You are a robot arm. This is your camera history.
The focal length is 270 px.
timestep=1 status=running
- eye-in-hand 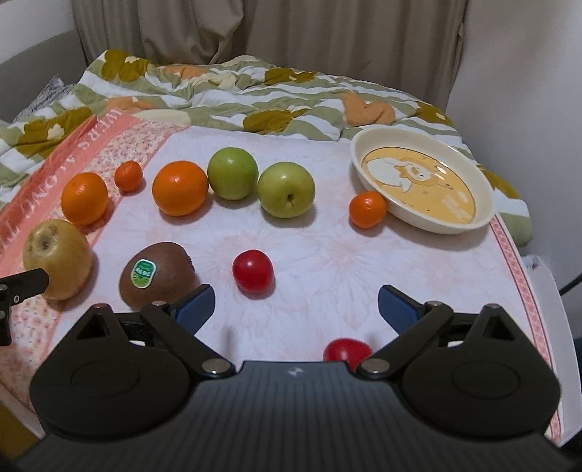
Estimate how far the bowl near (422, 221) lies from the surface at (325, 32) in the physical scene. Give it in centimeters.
about 131.0 cm
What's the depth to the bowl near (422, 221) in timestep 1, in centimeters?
about 24.0 cm
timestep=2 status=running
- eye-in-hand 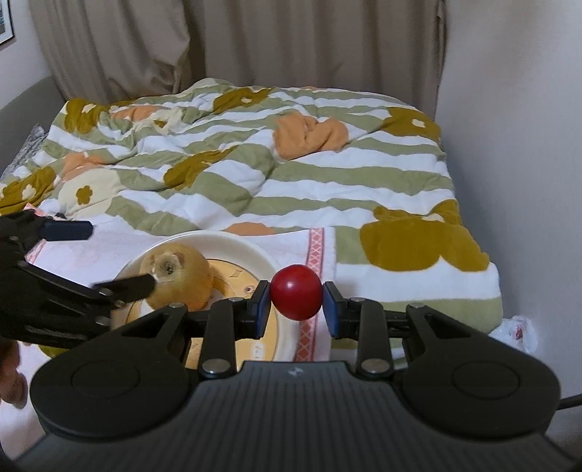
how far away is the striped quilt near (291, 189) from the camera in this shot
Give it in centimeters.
about 65.8 cm
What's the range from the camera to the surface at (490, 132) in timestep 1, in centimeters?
about 84.0 cm
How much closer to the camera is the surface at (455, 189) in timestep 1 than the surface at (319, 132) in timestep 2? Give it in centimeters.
43.1 cm
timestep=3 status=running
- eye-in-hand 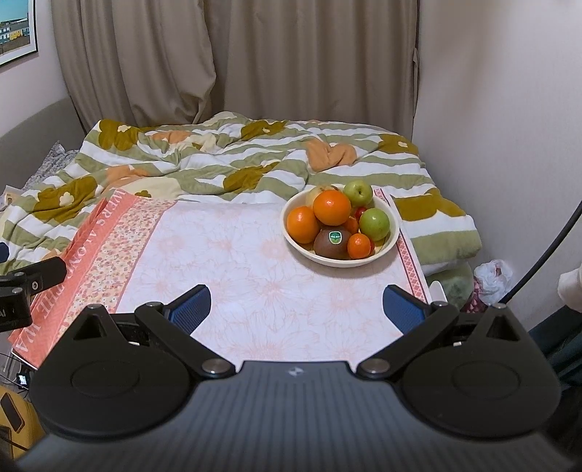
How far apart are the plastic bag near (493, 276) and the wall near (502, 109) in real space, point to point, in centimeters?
about 54.7 cm
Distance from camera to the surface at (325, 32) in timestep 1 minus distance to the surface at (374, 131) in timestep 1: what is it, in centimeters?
about 77.6 cm
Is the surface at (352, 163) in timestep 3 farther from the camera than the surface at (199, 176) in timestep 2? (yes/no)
yes
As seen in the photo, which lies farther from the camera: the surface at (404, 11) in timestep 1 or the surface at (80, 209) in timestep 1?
the surface at (404, 11) in timestep 1
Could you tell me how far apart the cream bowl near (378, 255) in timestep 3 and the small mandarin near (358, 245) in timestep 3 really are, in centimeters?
about 3.5 cm
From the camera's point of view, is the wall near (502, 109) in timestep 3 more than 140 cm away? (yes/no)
no
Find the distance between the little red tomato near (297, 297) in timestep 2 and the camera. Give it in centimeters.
about 13.3 cm
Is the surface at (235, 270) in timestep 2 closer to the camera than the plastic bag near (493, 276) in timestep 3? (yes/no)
yes
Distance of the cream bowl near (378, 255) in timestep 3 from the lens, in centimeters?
about 38.4 cm
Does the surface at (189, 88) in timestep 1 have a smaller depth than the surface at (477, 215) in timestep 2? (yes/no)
no
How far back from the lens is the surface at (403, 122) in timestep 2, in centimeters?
about 81.1 cm
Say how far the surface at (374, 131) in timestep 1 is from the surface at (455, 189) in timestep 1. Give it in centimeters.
about 13.8 cm
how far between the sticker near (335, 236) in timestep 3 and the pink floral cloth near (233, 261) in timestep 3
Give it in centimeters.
about 16.6 cm
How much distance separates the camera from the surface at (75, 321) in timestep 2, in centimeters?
about 9.3 cm
